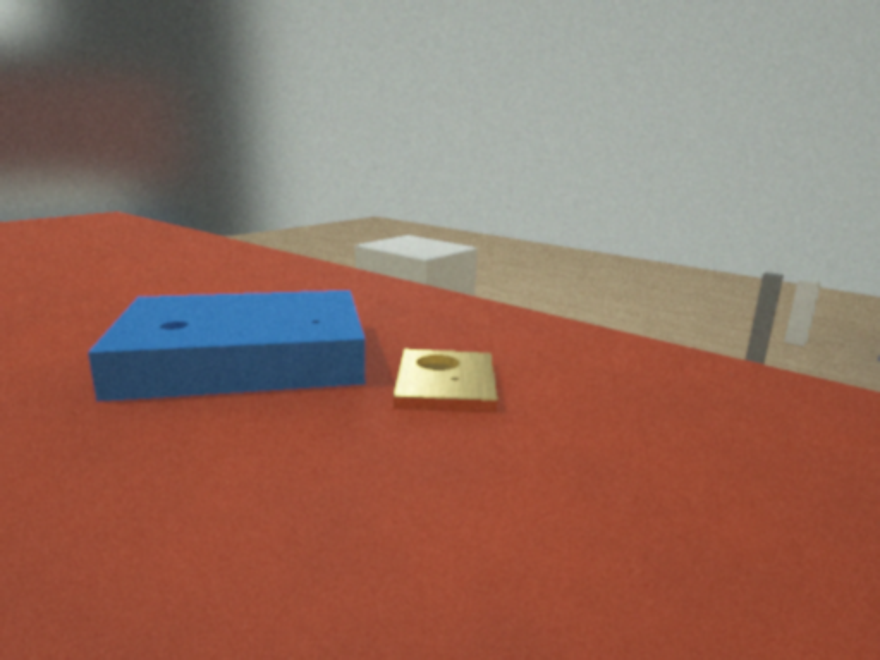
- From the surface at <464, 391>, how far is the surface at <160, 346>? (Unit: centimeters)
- 16.5 centimeters
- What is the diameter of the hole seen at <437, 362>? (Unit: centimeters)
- 2.8 centimeters
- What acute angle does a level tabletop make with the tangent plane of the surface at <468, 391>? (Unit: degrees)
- 2°
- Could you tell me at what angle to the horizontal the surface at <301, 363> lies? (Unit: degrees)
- 90°
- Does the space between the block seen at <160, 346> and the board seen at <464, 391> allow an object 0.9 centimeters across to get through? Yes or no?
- yes
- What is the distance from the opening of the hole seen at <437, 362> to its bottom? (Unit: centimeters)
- 0.6 centimeters
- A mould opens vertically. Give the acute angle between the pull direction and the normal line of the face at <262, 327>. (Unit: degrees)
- 0°
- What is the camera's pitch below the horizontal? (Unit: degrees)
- 19°
